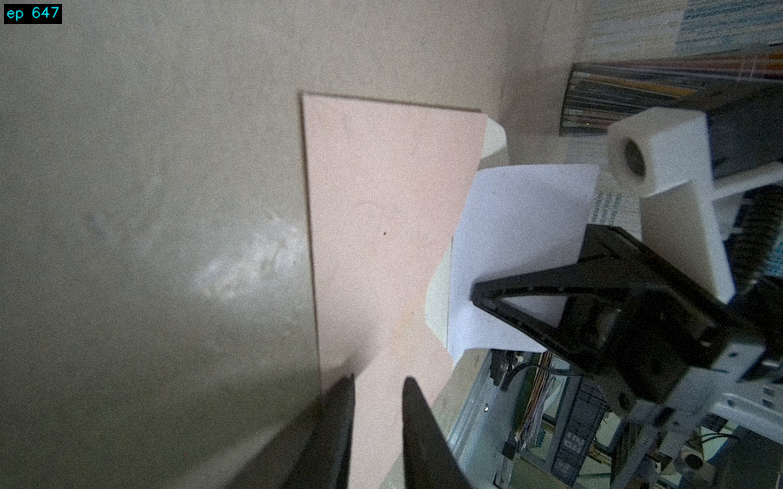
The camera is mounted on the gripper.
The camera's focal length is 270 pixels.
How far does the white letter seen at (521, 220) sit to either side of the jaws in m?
0.084 metres right
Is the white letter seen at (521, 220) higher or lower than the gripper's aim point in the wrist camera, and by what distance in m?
0.026 metres up
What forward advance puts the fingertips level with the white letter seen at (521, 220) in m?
0.080 metres
